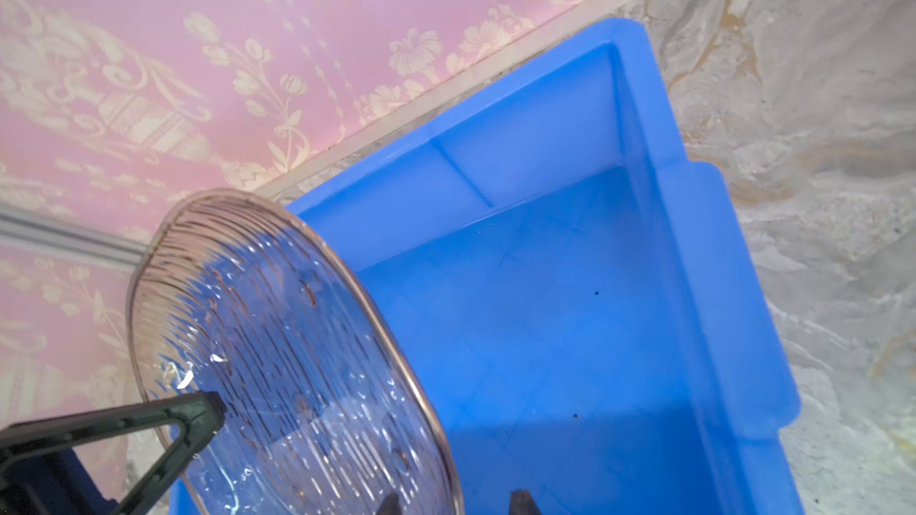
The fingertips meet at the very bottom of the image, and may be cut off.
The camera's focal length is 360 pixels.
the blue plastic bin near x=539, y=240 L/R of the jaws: right
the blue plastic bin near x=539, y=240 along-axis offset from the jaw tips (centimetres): 18.6
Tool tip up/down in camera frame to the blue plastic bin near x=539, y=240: up
